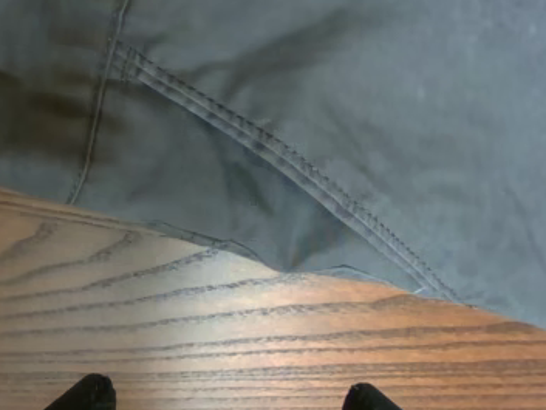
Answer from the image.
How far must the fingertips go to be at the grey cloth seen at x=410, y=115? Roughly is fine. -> 0.12 meters
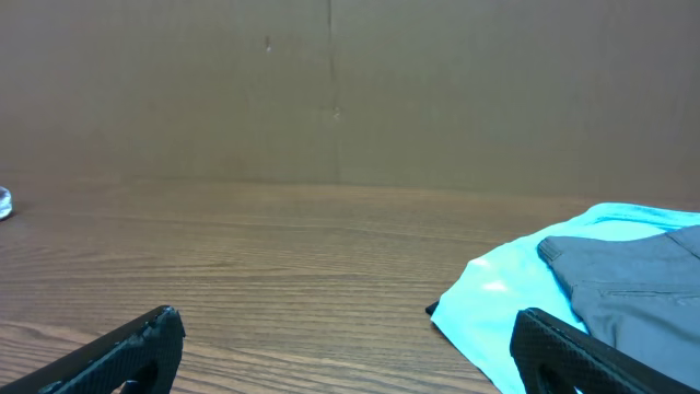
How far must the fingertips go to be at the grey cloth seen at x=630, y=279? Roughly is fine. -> 0.38 meters
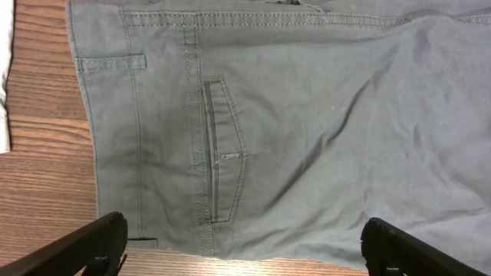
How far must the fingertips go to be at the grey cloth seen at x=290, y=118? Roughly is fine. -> 0.17 meters
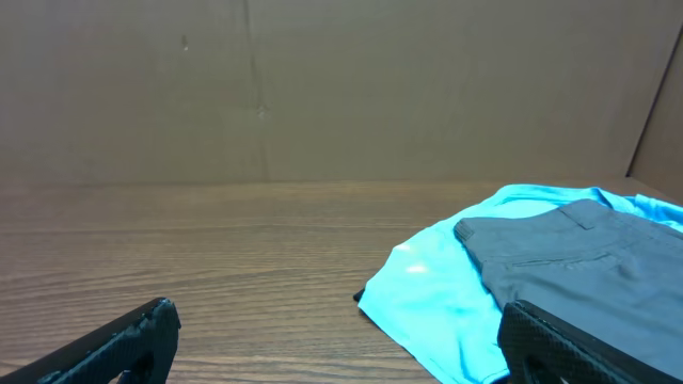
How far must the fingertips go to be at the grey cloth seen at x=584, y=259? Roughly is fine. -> 0.39 meters
